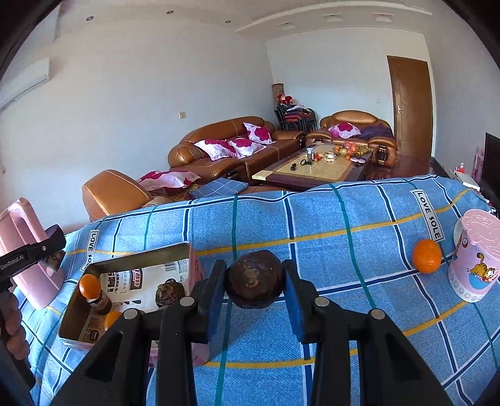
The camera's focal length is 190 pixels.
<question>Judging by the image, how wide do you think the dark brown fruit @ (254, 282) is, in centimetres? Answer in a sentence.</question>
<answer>Side to side, the width of the dark brown fruit @ (254, 282) is about 3.5 cm.</answer>
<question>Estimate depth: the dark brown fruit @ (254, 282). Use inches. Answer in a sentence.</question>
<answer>The depth of the dark brown fruit @ (254, 282) is 3.9 in.</answer>
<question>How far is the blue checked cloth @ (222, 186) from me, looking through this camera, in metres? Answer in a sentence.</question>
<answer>Looking through the camera, the blue checked cloth @ (222, 186) is about 1.421 m away.</answer>
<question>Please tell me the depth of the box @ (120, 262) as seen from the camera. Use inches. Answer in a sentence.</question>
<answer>In this image, the depth of the box @ (120, 262) is roughly 9.3 in.</answer>
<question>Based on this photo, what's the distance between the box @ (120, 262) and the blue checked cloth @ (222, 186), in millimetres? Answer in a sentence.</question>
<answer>A string stretched from the box @ (120, 262) to the blue checked cloth @ (222, 186) would measure 1219 mm.</answer>
